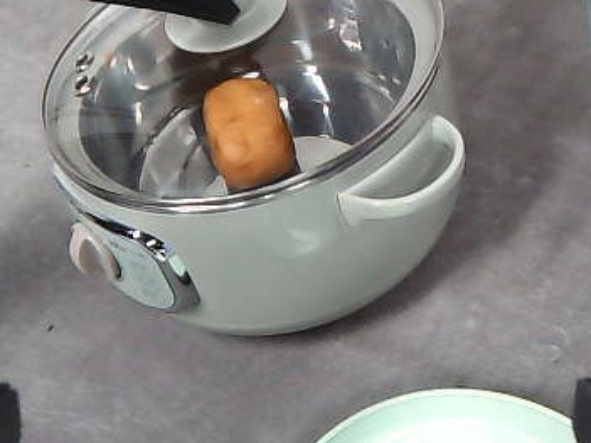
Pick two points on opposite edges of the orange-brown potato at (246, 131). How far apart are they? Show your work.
True size ≈ 4.8 cm
Opposite edges: (209, 141), (285, 122)
Size in pixels = √((285 - 209)² + (141 - 122)²) = 78 px
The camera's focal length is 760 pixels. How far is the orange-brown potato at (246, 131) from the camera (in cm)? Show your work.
Depth = focal length × true size / size in pixels = 760 × 4.8 / 78 = 46.8 cm
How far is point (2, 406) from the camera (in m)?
0.11
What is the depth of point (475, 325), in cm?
45.2
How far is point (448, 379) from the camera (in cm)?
43.4
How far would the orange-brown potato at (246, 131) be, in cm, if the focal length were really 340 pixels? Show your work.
Depth = focal length × true size / size in pixels = 340 × 4.8 / 78 = 20.9 cm
